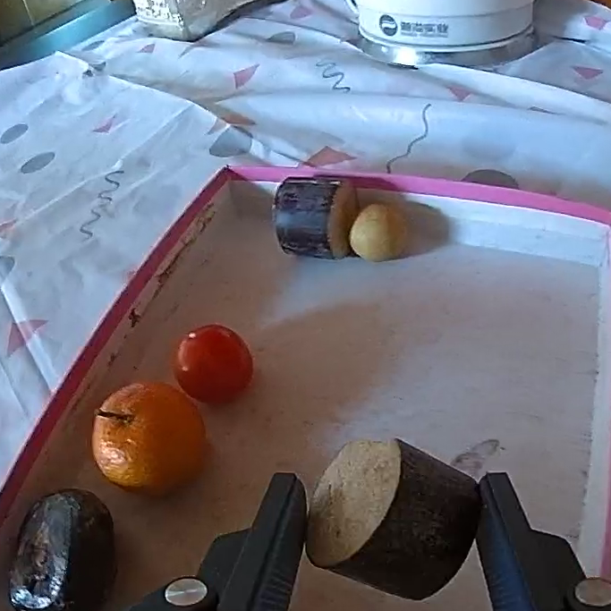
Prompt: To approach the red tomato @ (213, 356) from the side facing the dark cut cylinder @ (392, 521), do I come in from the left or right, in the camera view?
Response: right

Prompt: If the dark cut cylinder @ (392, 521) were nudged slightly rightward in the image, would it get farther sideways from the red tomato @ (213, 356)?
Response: yes

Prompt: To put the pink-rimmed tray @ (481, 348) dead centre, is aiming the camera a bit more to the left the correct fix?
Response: no

